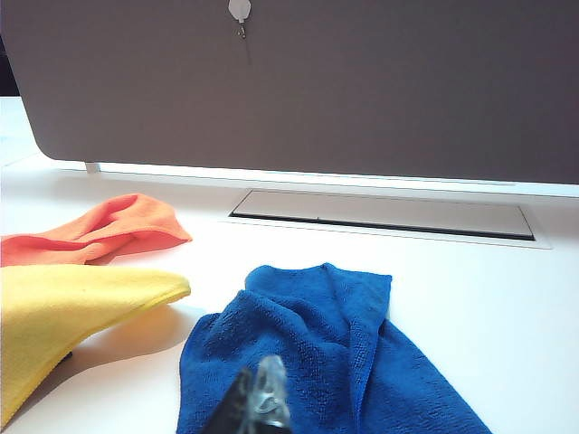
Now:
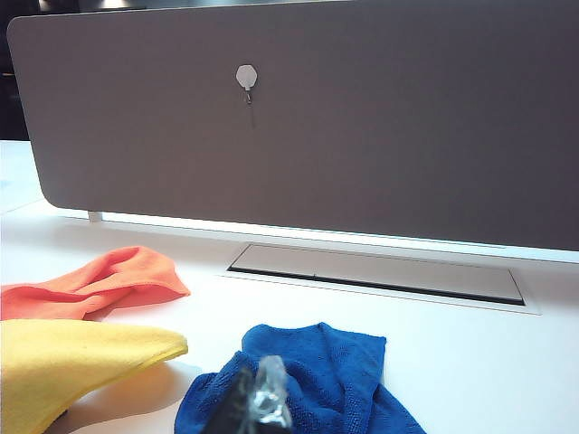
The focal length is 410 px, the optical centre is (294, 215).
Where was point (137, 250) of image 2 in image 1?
[136, 197]
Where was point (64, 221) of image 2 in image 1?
[62, 173]
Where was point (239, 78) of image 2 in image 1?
[231, 9]
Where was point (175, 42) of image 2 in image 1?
out of view
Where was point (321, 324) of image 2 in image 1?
[326, 264]
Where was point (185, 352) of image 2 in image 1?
[188, 293]
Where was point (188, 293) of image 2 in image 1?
[190, 239]
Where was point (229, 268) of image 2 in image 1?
[231, 214]
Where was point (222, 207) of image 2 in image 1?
[221, 153]
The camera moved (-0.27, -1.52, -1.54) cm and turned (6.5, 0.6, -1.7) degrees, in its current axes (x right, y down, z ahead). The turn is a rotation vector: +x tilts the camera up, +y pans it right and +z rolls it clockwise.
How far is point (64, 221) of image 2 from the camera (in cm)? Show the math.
Same point in image 1: (62, 173)
Lens distortion: small
Corrected for the turn = (62, 173) rotated by (-6.5, -0.6, 1.7) degrees = (58, 213)
Disparity in y = 213 - 221 = -8 px, too small to triangulate
Depth ~ 76.2 cm
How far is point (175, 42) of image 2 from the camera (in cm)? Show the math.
Same point in image 1: out of view, so can't triangulate
Depth ~ 60.1 cm
